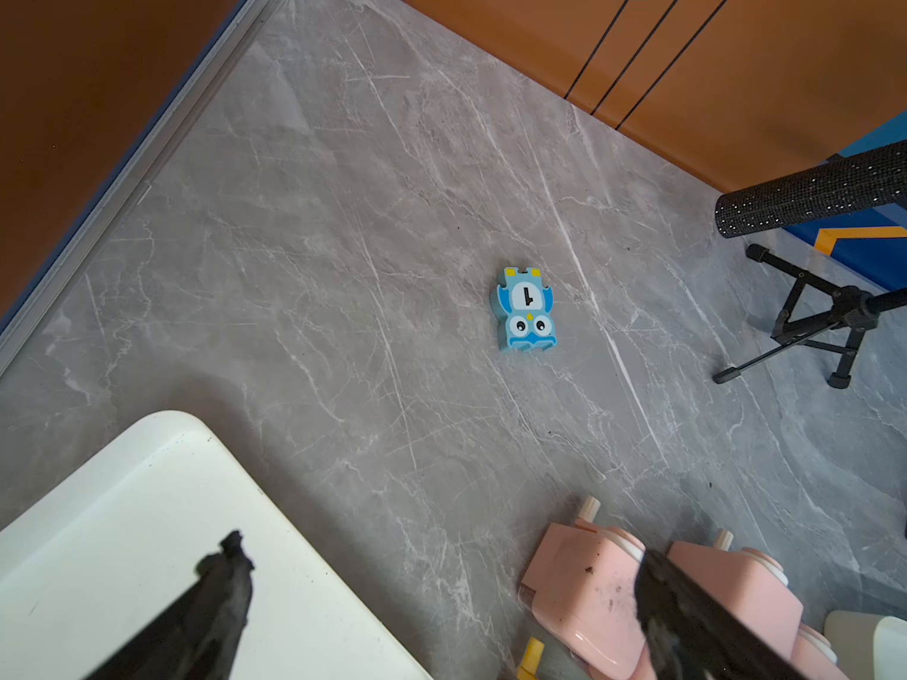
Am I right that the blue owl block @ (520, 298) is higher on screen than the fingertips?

Yes.

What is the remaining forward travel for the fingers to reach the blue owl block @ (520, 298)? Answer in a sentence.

The approach-axis offset between the TCP and the blue owl block @ (520, 298) is 268 mm.

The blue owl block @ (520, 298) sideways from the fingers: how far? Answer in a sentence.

The lateral move that lines the hand up with the blue owl block @ (520, 298) is 63 mm right.

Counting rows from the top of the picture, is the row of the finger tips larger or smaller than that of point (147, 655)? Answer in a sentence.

The row number is smaller for the finger tips.

